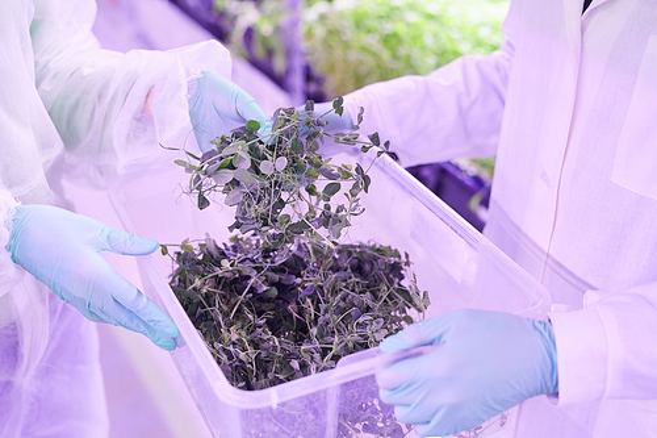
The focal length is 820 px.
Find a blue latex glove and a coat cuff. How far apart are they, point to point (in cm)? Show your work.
Blue latex glove: pixel (468, 370), depth ≈ 75.3 cm
Coat cuff: pixel (581, 355), depth ≈ 75.4 cm
Gap in the image plane ≈ 10.4 cm
Depth gap = 75.4 - 75.3 = 0.1 cm
Total distance = sqrt(gap in the image plane^2 + depth gap^2) = sqrt(10.4^2 + 0.1^2) = 10.4 cm
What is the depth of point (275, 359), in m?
0.789
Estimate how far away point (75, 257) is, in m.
0.833
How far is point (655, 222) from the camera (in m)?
0.879
